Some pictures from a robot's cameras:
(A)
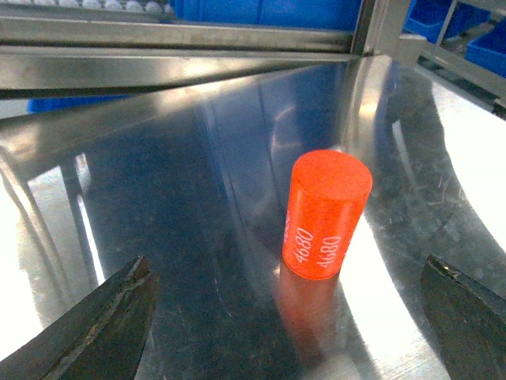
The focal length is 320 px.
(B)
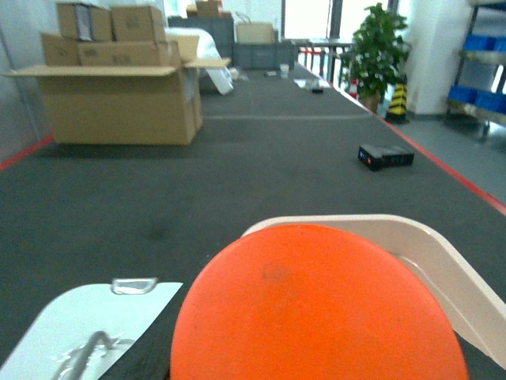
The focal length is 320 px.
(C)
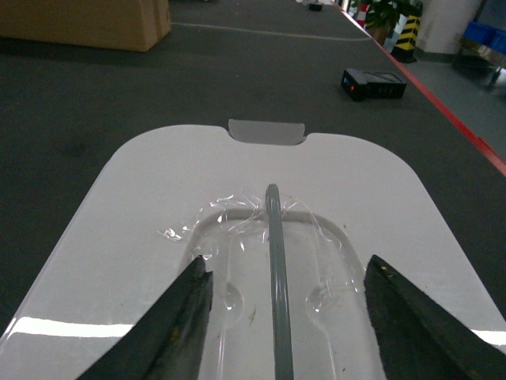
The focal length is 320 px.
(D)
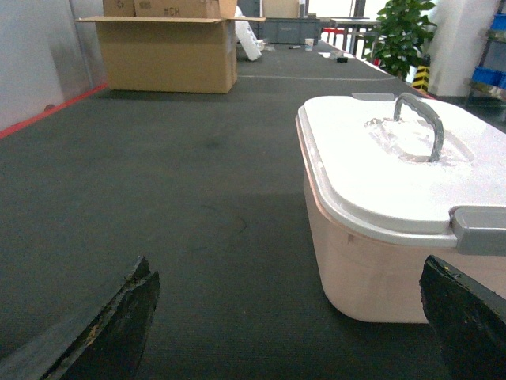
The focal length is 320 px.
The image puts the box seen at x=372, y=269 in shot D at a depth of 271 mm.
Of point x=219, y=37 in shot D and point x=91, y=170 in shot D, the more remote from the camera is point x=219, y=37 in shot D.
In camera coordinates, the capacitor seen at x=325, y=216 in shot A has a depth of 188 mm.
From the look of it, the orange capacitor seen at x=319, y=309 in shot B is 63 mm from the camera.
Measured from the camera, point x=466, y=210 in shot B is 697 mm away.
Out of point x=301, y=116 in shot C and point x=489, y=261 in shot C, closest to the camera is point x=489, y=261 in shot C.
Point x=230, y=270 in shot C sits 168 mm from the camera.
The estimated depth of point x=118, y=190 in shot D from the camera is 568 mm.
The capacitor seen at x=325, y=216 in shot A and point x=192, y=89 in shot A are 353 mm apart.
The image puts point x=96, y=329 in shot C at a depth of 131 mm.
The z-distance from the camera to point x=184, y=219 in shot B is 673 mm.
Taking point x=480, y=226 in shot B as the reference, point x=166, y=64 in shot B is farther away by 361 mm.
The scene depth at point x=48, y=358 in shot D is 61 mm.
